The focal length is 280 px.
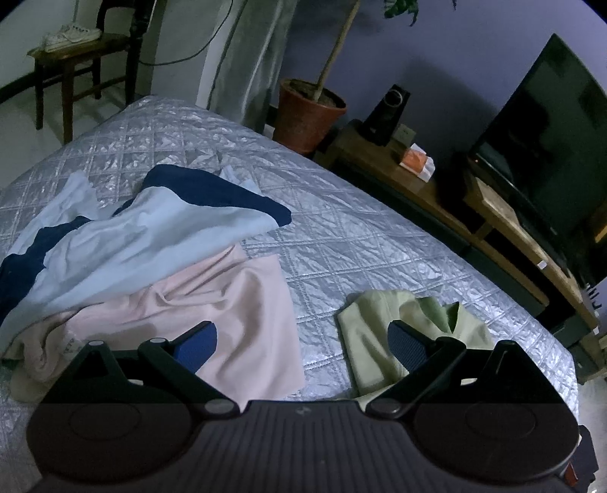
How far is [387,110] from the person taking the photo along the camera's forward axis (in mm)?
922

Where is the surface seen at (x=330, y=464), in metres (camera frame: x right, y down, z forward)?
(0.005, 0.039, 0.042)

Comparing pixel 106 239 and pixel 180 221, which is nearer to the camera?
pixel 106 239

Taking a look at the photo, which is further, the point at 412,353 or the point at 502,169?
the point at 502,169

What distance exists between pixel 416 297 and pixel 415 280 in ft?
0.097

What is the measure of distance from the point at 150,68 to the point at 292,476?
4.360 feet

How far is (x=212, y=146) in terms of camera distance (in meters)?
0.417

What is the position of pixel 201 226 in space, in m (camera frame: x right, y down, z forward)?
(-0.101, -0.029, 0.265)

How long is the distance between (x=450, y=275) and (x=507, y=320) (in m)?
0.175

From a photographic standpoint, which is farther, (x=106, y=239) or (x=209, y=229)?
(x=209, y=229)

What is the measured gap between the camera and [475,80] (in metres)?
0.861

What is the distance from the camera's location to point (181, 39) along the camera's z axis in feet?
2.429

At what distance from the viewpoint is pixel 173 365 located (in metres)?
0.076

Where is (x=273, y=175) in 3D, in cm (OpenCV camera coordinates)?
(-4.6, -12.3, 41.8)

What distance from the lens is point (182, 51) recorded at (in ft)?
2.531

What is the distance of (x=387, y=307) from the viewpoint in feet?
1.125

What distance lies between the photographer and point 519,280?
2.933 ft

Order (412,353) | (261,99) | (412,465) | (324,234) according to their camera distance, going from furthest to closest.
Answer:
(261,99) > (324,234) > (412,353) > (412,465)

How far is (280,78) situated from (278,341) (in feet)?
4.232

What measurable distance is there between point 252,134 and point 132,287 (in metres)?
0.387

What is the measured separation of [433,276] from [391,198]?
0.564 metres

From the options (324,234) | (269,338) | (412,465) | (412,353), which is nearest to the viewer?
(412,465)

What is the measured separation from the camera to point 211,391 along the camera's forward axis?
6.7 cm
